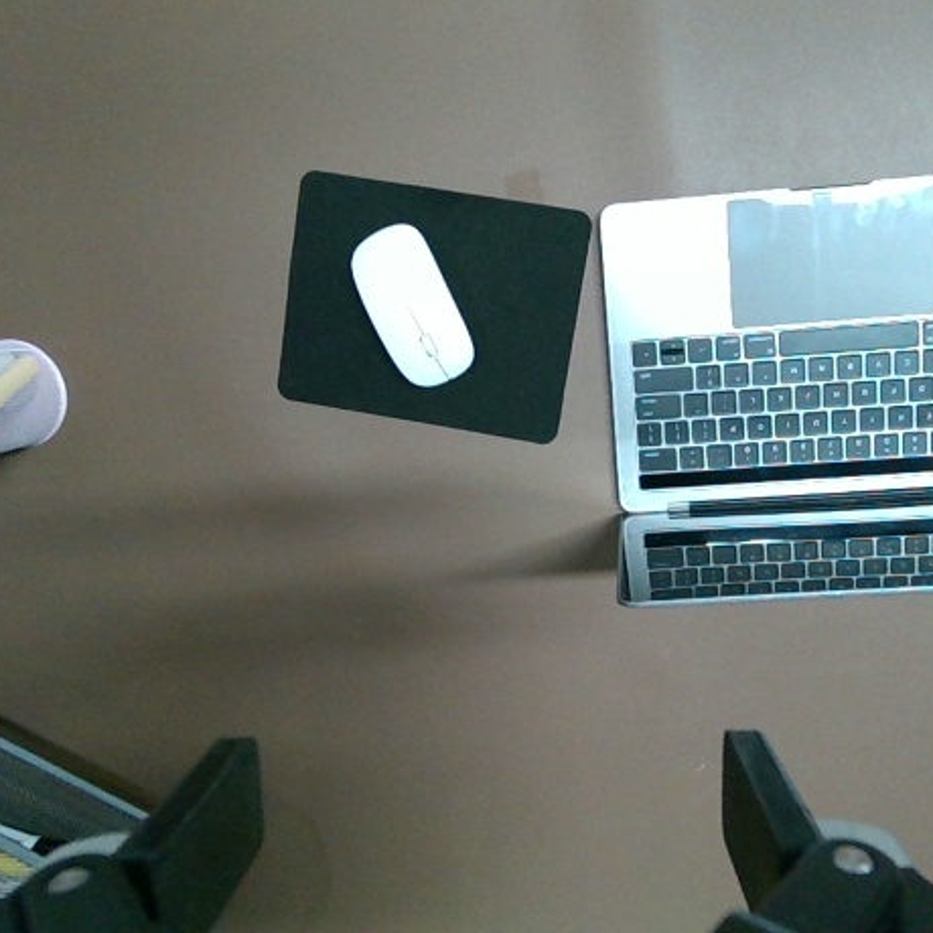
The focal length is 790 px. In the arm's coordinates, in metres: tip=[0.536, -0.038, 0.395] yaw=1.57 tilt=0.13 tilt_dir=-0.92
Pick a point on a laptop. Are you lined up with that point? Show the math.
Laptop: pixel (838, 355)
Going straight down, the gripper lands at: (588, 450)
Offset right in the image ≈ 0.168 m
Offset up in the image ≈ 0.064 m
Image right, in the arm's axes = (cos(yaw), sin(yaw)) = (cos(1.57), sin(1.57)) = (0.001, 1.000)
Image up, in the arm's axes = (-sin(yaw), cos(yaw)) = (-1.000, 0.001)
Move = offset right × image right + offset up × image up = 0.168 × (0.001, 1.000) + 0.064 × (-1.000, 0.001) = (-0.064, 0.168) m
Goal = tip + move = (0.536, -0.038) + (-0.064, 0.168) = (0.472, 0.130) m
Distance to move = √((-0.064)² + 0.168²) = 0.180 m
Lined up (within 0.02 m)? 0.180 ≥ 0.02, so no
